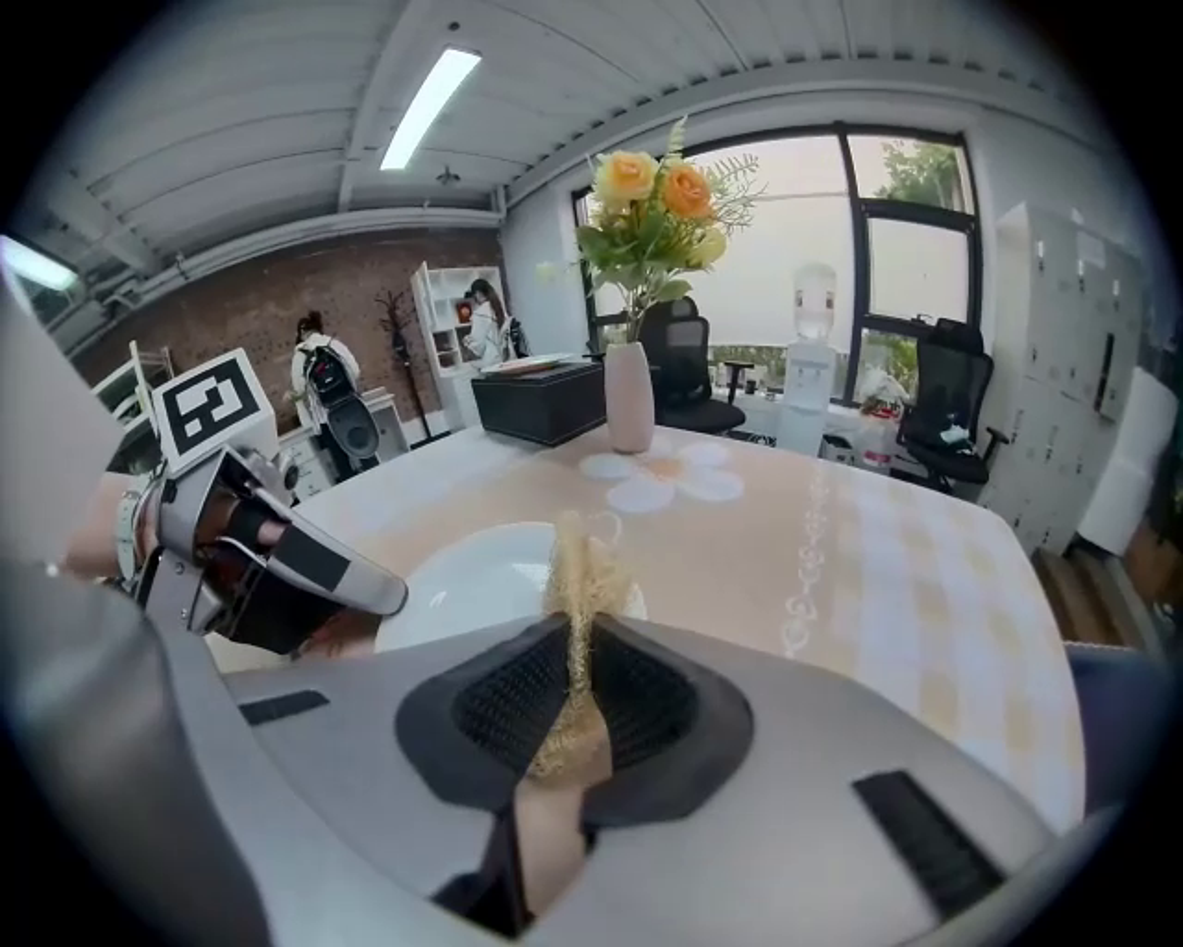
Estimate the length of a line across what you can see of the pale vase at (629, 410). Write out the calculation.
True span ~ 12.2 cm
Endpoints: (625, 345), (633, 452)
Span in the image = sqrt((633 - 625)**2 + (452 - 345)**2) = 107 px
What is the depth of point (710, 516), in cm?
21.3
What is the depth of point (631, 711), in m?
0.07
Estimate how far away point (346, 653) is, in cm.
12.5
